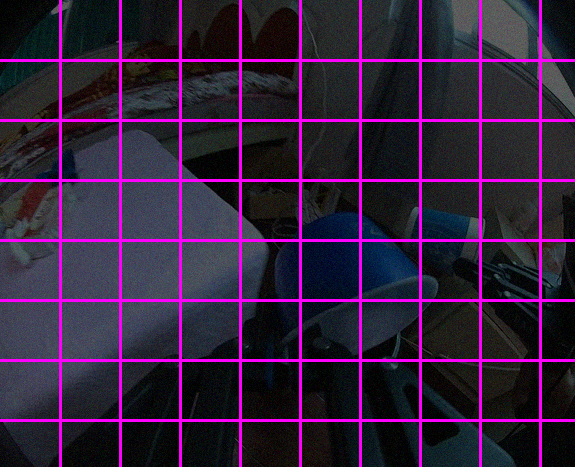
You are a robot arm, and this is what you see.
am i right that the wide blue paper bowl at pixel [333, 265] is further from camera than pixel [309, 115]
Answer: no
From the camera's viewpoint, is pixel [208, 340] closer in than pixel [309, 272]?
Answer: no
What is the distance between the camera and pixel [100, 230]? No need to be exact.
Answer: 19 centimeters
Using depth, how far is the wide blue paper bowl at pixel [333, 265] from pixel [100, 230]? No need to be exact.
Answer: 26 centimeters
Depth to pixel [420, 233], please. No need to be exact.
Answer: 19 centimeters
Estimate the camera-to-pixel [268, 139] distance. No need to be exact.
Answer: 91 centimeters
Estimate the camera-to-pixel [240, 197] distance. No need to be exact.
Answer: 90 centimeters
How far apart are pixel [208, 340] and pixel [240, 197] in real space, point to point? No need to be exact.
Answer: 75 centimeters
